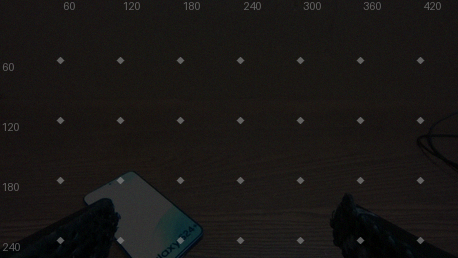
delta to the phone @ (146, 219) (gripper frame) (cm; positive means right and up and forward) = (-9.9, -14.5, 12.9)
